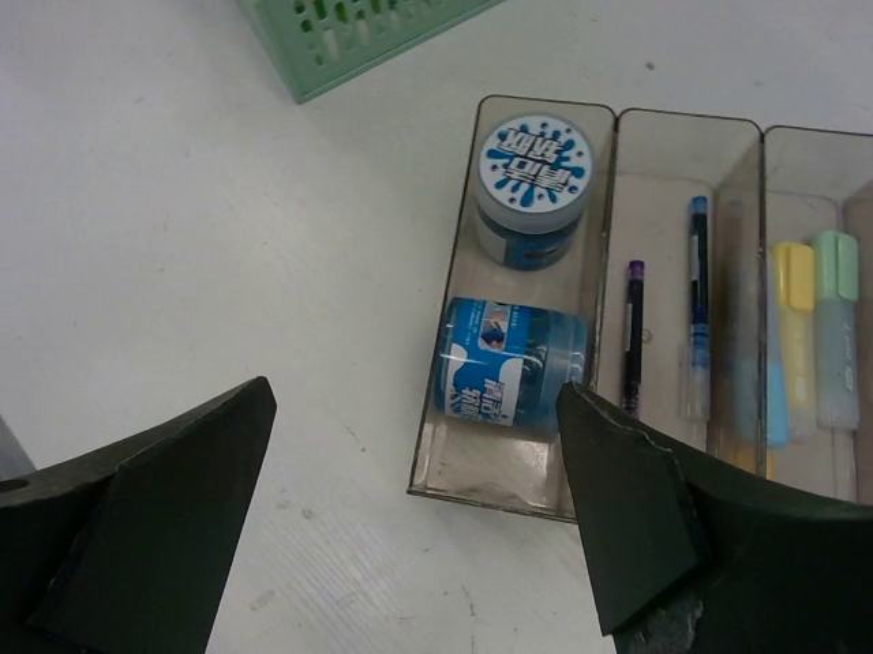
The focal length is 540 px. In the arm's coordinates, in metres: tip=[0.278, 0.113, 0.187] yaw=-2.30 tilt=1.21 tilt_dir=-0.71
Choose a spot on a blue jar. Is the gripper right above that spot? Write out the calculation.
Blue jar: at (508, 354)
Spot straight below the gripper: (441, 457)
Error right in the picture ≈ 0.035 m
Error up in the picture ≈ 0.042 m
Picture right, in the arm's axes = (cos(yaw), sin(yaw)) = (cos(-2.30), sin(-2.30)) = (-0.666, -0.746)
Picture up, in the arm's axes = (-sin(yaw), cos(yaw)) = (0.746, -0.666)
Move = error right × picture right + error up × picture up = 0.035 × (-0.666, -0.746) + 0.042 × (0.746, -0.666) = (0.008, -0.054) m
New position = tip + move = (0.278, 0.113) + (0.008, -0.054) = (0.286, 0.059) m
Length of the move = √(0.008² + (-0.054)²) = 0.055 m
Lined up (within 0.02 m)? 0.055 ≥ 0.02, so no
